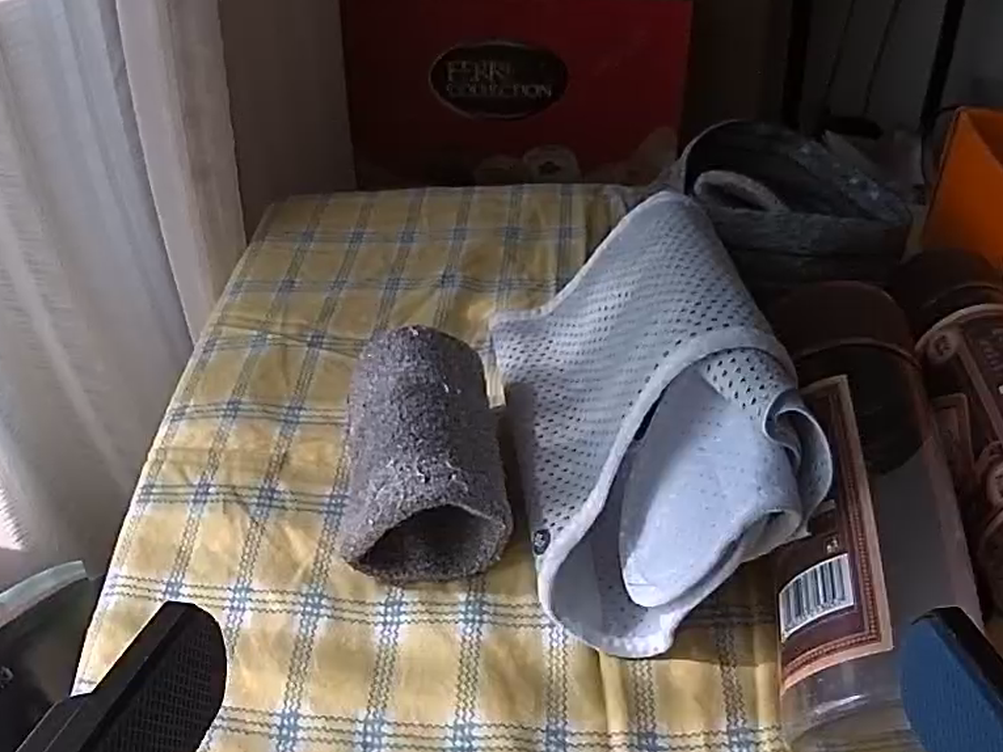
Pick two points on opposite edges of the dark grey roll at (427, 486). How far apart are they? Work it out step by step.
Physical size ≈ 9.1 cm
Opposite edges: (418, 584), (442, 331)
Apparent size = √((442 − 418)² + (584 − 331)²) = 254 px
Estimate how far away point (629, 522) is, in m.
0.252
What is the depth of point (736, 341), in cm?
23.7
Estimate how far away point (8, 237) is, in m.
0.356
